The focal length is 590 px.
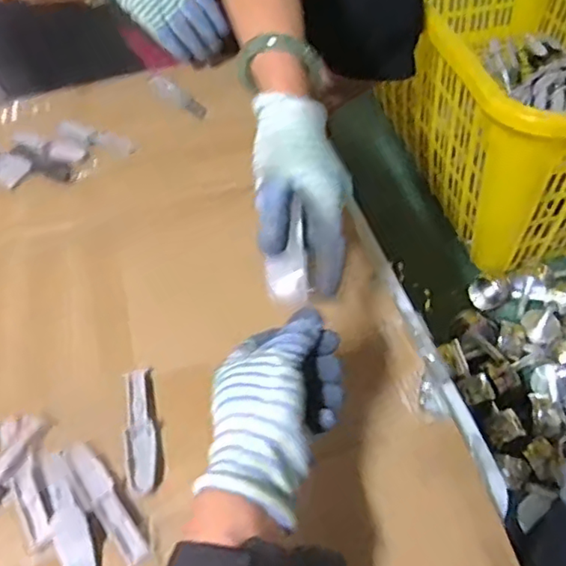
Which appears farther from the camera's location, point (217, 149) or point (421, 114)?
point (421, 114)

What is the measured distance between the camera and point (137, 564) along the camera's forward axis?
16.84 inches

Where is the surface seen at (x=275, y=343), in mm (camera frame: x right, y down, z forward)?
(-4, 37, 376)

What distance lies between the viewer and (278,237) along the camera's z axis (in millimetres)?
441

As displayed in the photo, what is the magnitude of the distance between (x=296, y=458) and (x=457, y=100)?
2.392ft

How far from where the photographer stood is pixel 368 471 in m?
0.460

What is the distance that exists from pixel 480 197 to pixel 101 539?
733 millimetres

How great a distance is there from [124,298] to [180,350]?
8.0cm

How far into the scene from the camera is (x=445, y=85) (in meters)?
0.922

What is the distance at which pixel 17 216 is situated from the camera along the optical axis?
625 millimetres

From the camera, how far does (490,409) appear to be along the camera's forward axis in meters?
0.841

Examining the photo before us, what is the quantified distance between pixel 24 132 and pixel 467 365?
68.4cm

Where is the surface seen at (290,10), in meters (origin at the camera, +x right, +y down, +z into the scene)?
(0.008, -0.254, 0.533)

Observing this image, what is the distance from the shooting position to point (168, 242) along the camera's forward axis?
0.584 metres

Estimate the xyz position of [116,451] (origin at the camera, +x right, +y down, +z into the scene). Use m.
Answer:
(-0.126, 0.127, 0.477)

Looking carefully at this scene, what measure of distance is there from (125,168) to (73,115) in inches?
5.03

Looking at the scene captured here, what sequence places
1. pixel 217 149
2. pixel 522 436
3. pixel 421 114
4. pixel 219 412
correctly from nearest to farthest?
pixel 219 412 → pixel 217 149 → pixel 522 436 → pixel 421 114

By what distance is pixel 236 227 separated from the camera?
0.575 m

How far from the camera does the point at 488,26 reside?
150.7cm

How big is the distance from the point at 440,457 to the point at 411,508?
0.148 feet

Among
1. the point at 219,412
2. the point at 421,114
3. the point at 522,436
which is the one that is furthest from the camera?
the point at 421,114

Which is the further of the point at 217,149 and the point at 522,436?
the point at 522,436
